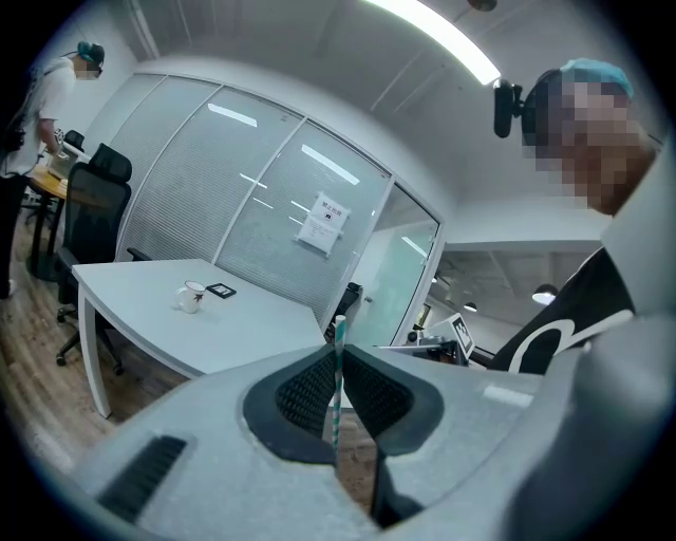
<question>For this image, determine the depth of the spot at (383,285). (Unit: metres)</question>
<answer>1.72 m</answer>
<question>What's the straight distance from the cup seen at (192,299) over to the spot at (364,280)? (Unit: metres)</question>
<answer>1.43 m</answer>
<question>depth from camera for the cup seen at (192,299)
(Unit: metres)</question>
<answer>0.42 m</answer>
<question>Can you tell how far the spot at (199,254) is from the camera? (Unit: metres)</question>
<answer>1.07 m</answer>
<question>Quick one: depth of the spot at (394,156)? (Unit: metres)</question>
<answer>1.58 m</answer>
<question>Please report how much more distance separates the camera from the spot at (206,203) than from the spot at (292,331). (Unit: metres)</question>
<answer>0.32 m</answer>
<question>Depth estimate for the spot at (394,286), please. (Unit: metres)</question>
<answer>1.76 m</answer>
